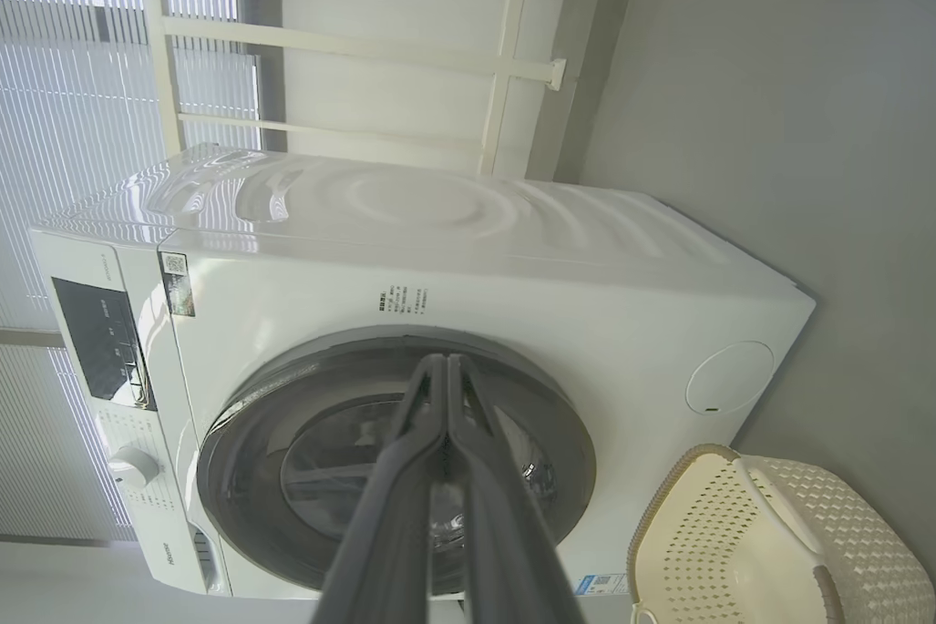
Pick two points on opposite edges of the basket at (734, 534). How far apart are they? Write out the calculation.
True span ≈ 25.9 cm
Edges: (635, 534), (896, 534)
Apparent span = 896 - 635 = 261 px
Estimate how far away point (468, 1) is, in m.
1.039
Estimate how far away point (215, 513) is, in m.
0.521
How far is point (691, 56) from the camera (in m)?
0.724
